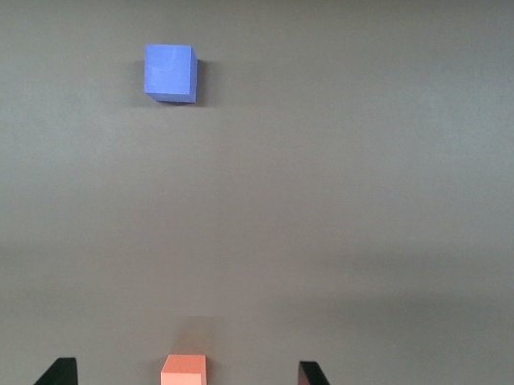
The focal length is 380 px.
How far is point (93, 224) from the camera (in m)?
0.583
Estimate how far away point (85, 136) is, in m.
0.561
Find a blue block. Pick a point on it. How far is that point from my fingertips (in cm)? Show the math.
Where the fingertips would meet: pixel (191, 368), depth ~ 16.4 cm
Blue block: pixel (171, 64), depth ~ 47.4 cm
Ahead = object depth - fingertip depth = 47.4 - 16.4 = 31.0 cm
Right of the fingertips ~ -4.6 cm
Down from the fingertips ~ -27.1 cm
Distance = sqrt(ahead**2 + right**2 + down**2) = sqrt(31.0**2 + (-4.6)**2 + (-27.1)**2) = 41.4 cm
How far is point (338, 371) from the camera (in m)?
0.591
